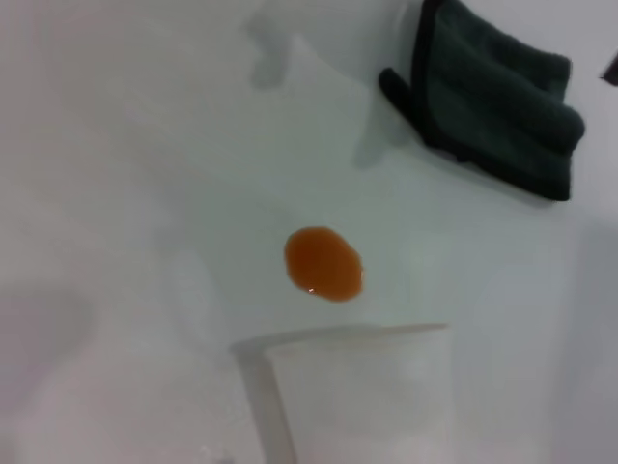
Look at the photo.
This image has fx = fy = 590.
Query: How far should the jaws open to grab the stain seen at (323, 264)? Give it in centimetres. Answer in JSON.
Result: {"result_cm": 4.1}
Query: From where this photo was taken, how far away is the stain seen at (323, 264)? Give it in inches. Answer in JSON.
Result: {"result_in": 11.1}
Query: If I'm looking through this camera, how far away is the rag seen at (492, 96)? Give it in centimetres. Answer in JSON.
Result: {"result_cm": 32.6}
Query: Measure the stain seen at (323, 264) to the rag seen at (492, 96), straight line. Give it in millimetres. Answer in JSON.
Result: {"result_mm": 139}
